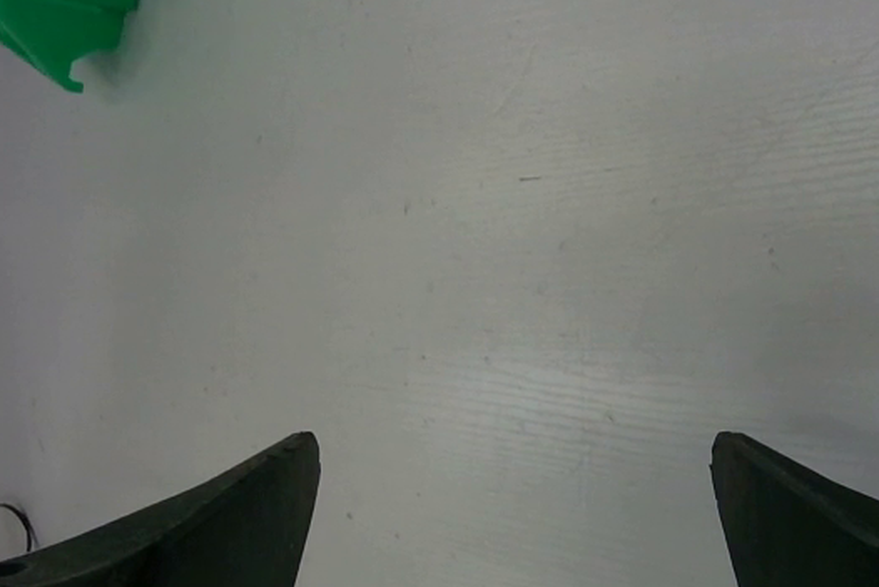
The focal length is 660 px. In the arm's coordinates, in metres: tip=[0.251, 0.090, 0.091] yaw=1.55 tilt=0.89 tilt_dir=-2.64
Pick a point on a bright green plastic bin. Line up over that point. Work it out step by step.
Bright green plastic bin: pixel (55, 0)
Going straight down, the gripper lands at: (672, 368)
Error right in the image ≈ -0.336 m
Error up in the image ≈ 0.177 m
Image right, in the arm's axes = (cos(yaw), sin(yaw)) = (cos(1.55), sin(1.55)) = (0.021, 1.000)
Image up, in the arm's axes = (-sin(yaw), cos(yaw)) = (-1.000, 0.021)
Move = error right · image right + error up · image up = -0.336 · (0.021, 1.000) + 0.177 · (-1.000, 0.021) = (-0.184, -0.332) m
New position = tip + move = (0.251, 0.090) + (-0.184, -0.332) = (0.067, -0.242) m
Length of the move = √((-0.184)² + (-0.332)²) = 0.380 m
Lined up to begin with (within 0.02 m)? 0.380 ≥ 0.02, so no
